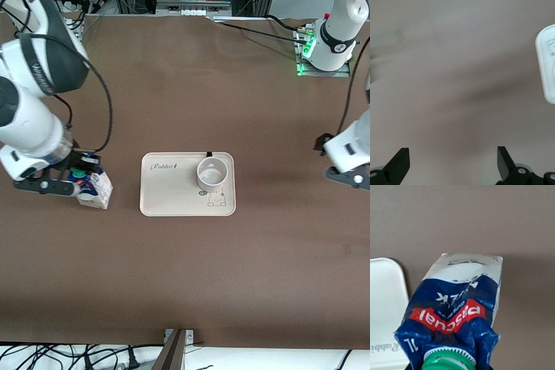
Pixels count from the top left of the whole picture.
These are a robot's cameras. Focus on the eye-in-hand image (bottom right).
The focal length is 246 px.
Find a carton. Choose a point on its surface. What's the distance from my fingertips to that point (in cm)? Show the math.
Where the fingertips would meet: pixel (452, 367), depth: about 16.4 cm
Carton: pixel (455, 310), depth: about 14.8 cm
Ahead = object depth - fingertip depth = 14.8 - 16.4 = -1.6 cm
Right of the fingertips: about 0.3 cm
Down from the fingertips: about -4.1 cm
Distance = sqrt(ahead^2 + right^2 + down^2) = sqrt((-1.6)^2 + 0.3^2 + (-4.1)^2) = 4.4 cm
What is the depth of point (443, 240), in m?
0.43
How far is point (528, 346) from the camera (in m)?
0.47
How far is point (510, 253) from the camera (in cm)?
42.8
